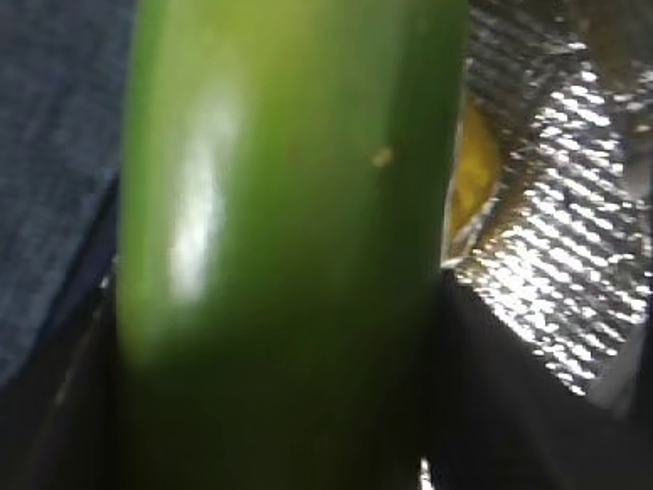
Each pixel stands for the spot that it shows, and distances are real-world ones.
- Can you measure pixel 470,154 to pixel 229,120?
- 196 millimeters
- distance camera pixel 470,154
- 272 millimeters
- Report the depth value at pixel 440,352.
- 105 millimeters
- So how far away from us is pixel 229,120 in this picture?
- 86 millimeters
- Where along the depth axis is pixel 512,435, counting from the camera?
- 83 millimeters
